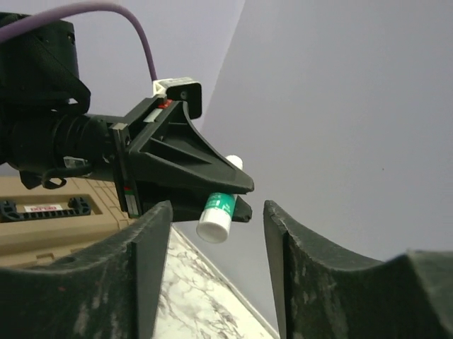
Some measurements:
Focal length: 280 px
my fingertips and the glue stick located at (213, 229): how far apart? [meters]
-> 0.023 meters.
